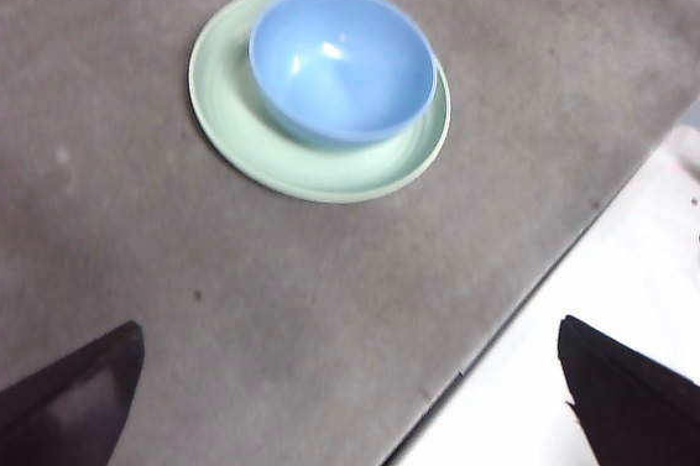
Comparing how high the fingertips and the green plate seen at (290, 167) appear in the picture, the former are lower.
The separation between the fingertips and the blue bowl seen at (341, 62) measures 37 centimeters.
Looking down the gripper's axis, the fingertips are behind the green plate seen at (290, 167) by 28 centimeters.
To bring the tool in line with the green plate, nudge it left.
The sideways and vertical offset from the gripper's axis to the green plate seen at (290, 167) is 5 centimeters left and 5 centimeters down.
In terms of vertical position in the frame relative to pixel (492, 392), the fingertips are further up.
